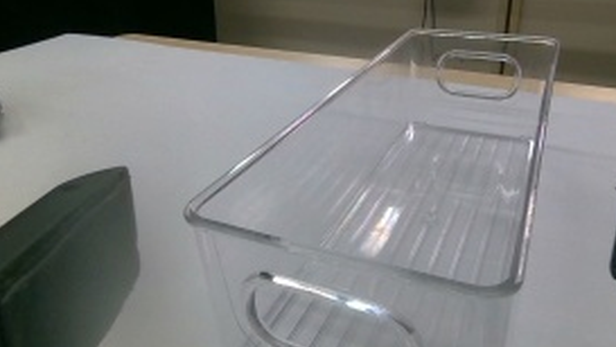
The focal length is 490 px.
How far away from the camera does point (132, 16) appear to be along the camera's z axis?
147.8 cm

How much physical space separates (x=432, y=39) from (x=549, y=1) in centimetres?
123.9

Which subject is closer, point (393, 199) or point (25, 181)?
point (393, 199)

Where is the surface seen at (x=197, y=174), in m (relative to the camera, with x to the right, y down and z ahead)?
(-0.072, 0.000, 0.323)

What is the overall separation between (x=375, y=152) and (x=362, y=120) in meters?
0.038

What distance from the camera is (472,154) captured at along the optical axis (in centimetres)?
32.3

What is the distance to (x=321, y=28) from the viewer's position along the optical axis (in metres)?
1.688

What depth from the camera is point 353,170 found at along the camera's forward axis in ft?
0.921

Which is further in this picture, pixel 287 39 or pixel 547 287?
pixel 287 39

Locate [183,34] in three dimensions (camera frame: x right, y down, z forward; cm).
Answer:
(-38.5, -43.4, 152.4)

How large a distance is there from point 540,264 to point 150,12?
59.45 inches

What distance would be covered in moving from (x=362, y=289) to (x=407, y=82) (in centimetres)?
23.8

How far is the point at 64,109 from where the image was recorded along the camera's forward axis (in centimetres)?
43.8

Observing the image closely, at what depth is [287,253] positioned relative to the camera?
0.142m

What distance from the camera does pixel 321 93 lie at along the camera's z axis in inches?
17.42

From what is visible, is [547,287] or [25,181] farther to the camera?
[25,181]

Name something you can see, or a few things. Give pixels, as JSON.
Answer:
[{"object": "clear bin", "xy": [393, 219]}]

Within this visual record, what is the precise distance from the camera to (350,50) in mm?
1679
